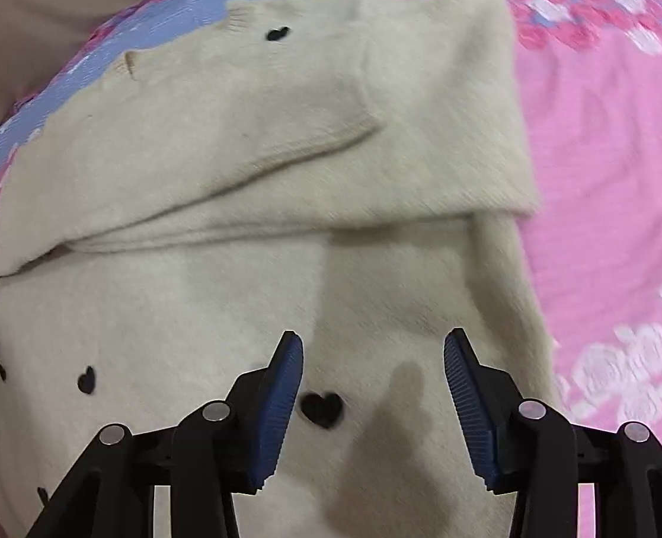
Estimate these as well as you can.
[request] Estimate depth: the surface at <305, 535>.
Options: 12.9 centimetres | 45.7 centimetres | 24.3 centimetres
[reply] 12.9 centimetres
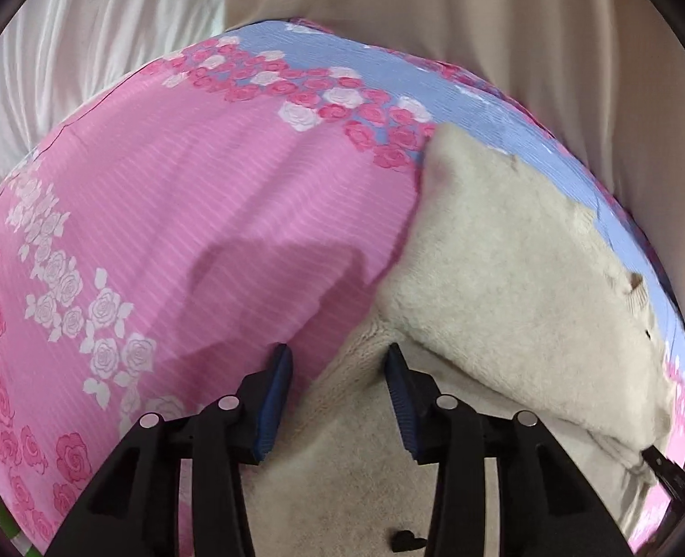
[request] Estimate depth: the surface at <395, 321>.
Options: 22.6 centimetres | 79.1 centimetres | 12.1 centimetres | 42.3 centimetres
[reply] 12.1 centimetres
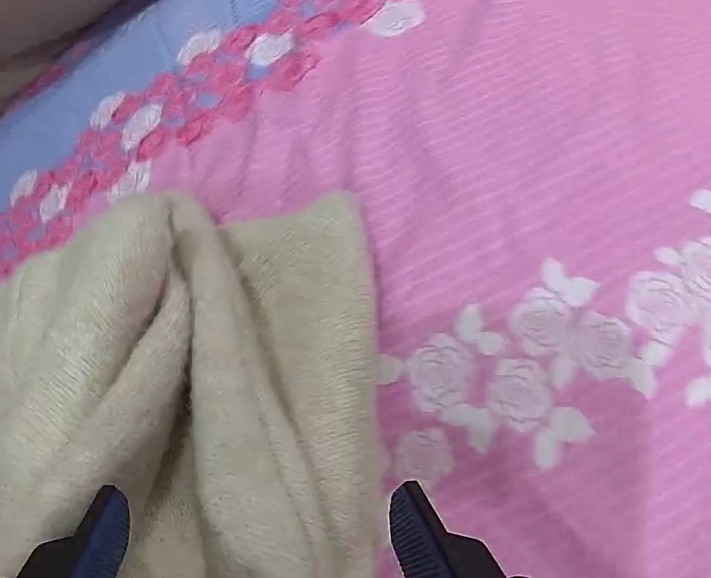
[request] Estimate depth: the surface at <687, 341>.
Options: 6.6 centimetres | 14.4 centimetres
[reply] 14.4 centimetres
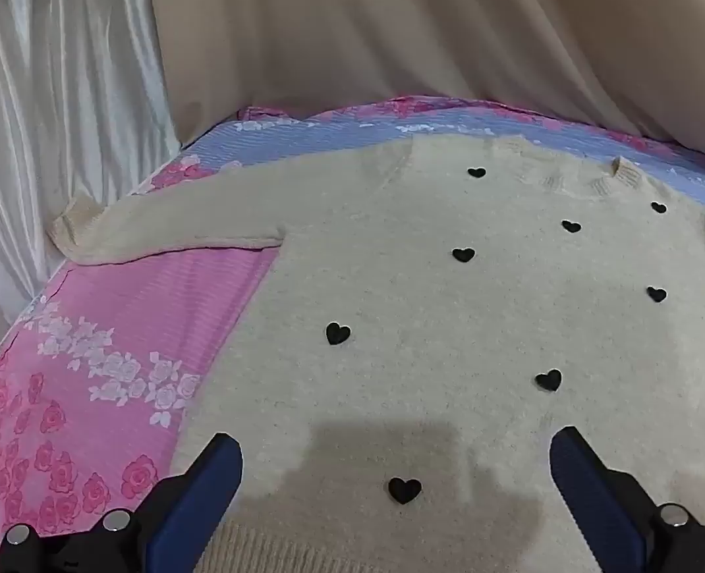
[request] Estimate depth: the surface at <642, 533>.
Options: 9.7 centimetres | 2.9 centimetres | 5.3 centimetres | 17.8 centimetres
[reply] 5.3 centimetres
